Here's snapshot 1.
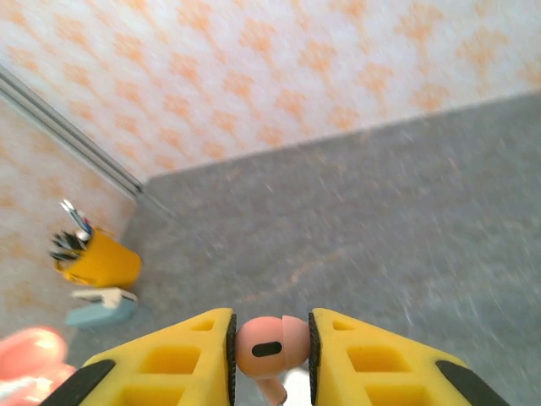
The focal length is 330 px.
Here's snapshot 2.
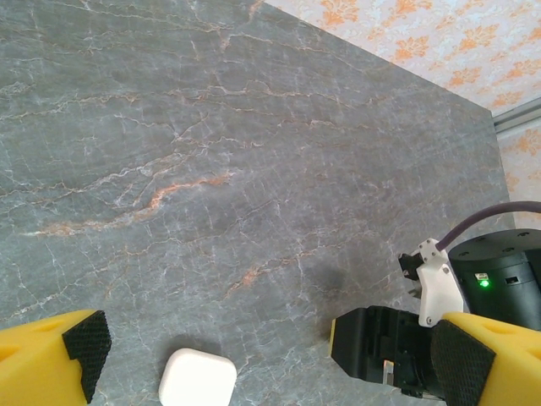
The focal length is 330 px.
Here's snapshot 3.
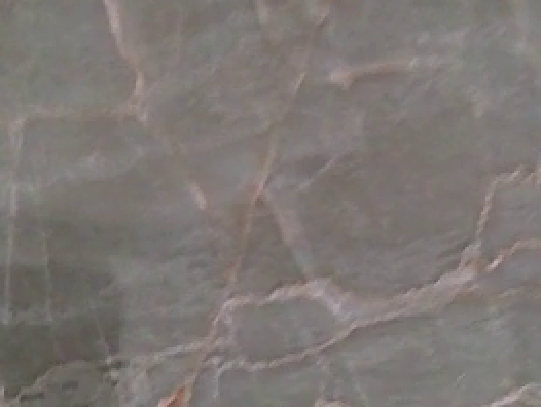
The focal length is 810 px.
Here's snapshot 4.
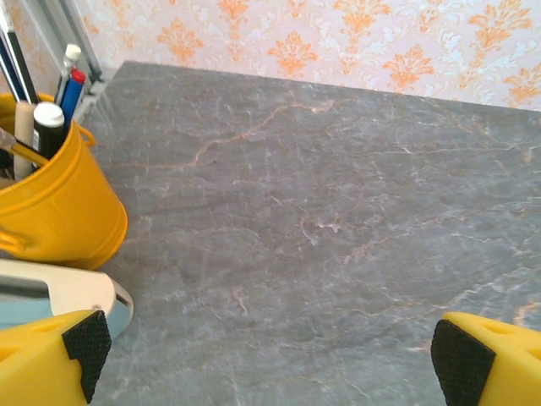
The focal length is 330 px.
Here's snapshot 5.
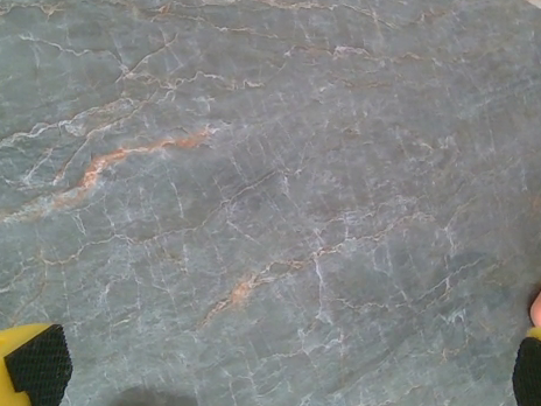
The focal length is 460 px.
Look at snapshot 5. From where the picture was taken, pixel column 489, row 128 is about 18.1 inches away.
